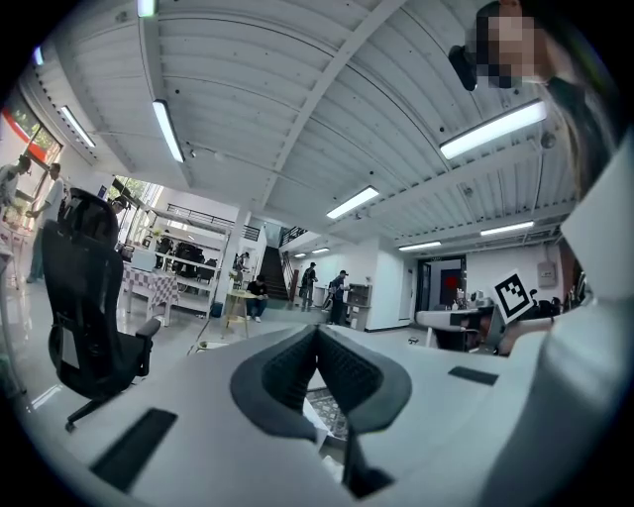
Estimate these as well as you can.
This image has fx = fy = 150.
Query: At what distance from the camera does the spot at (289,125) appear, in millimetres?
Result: Close to 1505mm.
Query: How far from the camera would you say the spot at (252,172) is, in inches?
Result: Approximately 97.1in.
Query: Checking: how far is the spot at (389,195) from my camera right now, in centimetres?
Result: The depth is 250.7cm.
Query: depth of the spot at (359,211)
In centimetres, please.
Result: About 320.0cm from the camera.
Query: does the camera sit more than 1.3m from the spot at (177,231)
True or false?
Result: True.
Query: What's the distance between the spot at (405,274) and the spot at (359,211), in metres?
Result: Roughly 2.877m.
